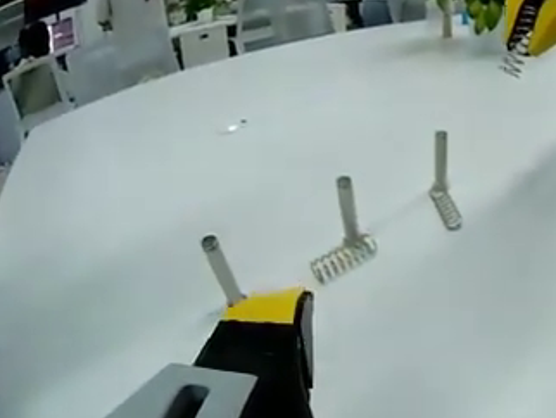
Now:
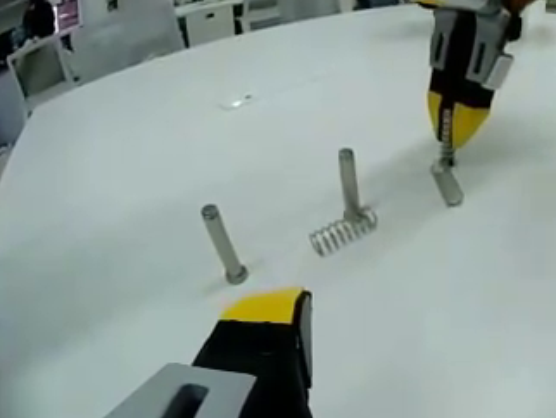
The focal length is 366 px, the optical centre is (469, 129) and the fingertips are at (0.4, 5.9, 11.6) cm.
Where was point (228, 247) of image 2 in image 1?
[229, 277]
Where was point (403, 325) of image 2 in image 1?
[405, 350]
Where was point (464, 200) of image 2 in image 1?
[463, 223]
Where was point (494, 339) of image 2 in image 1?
[495, 359]
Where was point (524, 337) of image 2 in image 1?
[523, 355]
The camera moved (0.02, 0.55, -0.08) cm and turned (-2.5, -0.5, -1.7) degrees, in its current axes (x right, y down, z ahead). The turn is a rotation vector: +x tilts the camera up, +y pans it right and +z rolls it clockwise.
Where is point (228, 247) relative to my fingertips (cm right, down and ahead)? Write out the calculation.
Same point in image 1: (229, 277)
Lens distortion: too large to triangulate
Depth ≈ 18.6 cm
Right of the camera ≈ -15.2 cm
Down from the camera ≈ 7.5 cm
From the fingertips = (right, down, depth) − fingertips = (-15.2, 7.5, 18.6) − (0.4, 5.9, 11.6) = (-15.6, 1.6, 7.0) cm
Between the fingers? no
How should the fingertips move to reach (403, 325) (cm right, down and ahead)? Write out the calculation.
Same point in image 1: (405, 350)
Lens distortion: too large to triangulate
Depth ≈ 18.8 cm
Right of the camera ≈ -3.8 cm
Down from the camera ≈ 11.4 cm
From the fingertips = (right, down, depth) − fingertips = (-3.8, 11.4, 18.8) − (0.4, 5.9, 11.6) = (-4.2, 5.5, 7.2) cm
Between the fingers? no
